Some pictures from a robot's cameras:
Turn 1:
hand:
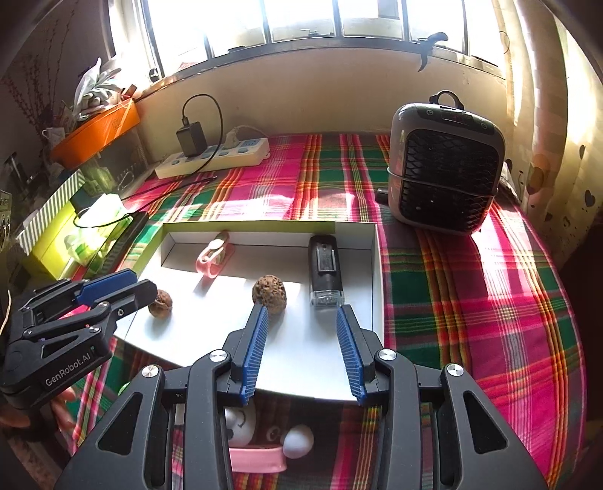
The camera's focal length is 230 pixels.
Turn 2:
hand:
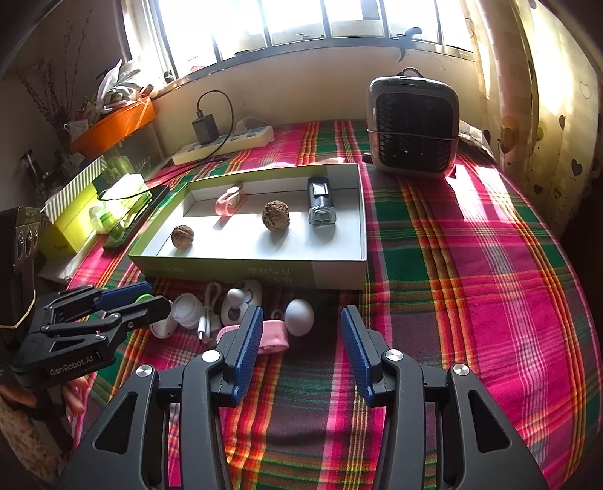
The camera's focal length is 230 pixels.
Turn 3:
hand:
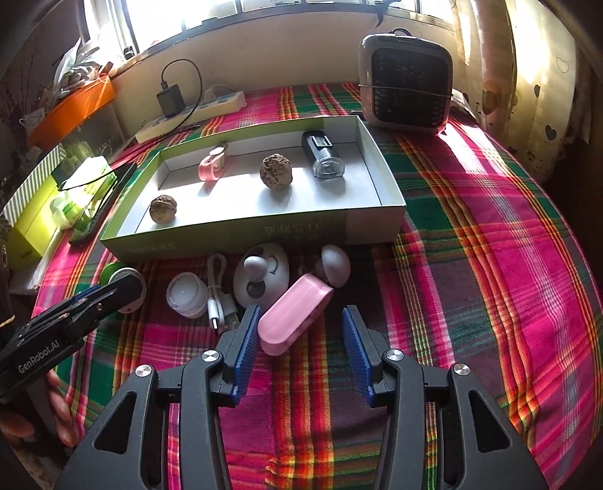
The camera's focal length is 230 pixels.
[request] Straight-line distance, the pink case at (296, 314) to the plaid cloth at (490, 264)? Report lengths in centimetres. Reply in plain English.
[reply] The plaid cloth at (490, 264) lies at a distance from the pink case at (296, 314) of about 15.0 cm.
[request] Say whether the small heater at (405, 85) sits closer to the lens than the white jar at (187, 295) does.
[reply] no
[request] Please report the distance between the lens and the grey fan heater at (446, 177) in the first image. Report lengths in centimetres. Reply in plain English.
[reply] The distance between the lens and the grey fan heater at (446, 177) in the first image is 17.2 cm.
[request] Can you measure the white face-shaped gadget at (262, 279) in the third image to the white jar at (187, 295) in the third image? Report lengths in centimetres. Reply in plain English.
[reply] From the white face-shaped gadget at (262, 279) in the third image to the white jar at (187, 295) in the third image it is 5.0 cm.
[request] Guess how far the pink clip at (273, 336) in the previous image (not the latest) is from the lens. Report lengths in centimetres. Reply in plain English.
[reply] The camera's distance to the pink clip at (273, 336) in the previous image (not the latest) comes out to 14.0 cm.
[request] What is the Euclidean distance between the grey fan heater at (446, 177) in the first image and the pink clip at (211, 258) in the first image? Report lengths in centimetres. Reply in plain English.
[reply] The estimated distance from the pink clip at (211, 258) in the first image to the grey fan heater at (446, 177) in the first image is 23.3 cm.
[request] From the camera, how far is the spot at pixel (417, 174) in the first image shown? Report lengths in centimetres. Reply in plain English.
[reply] The estimated depth of the spot at pixel (417, 174) in the first image shown from the camera is 18.5 cm.
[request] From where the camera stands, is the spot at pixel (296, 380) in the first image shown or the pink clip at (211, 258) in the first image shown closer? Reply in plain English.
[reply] Of the spot at pixel (296, 380) in the first image shown and the pink clip at (211, 258) in the first image shown, nearest the camera position is the spot at pixel (296, 380) in the first image shown.
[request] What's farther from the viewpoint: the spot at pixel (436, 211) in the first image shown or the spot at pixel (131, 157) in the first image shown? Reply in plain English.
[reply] Between the spot at pixel (436, 211) in the first image shown and the spot at pixel (131, 157) in the first image shown, the more distant from the lens is the spot at pixel (131, 157) in the first image shown.
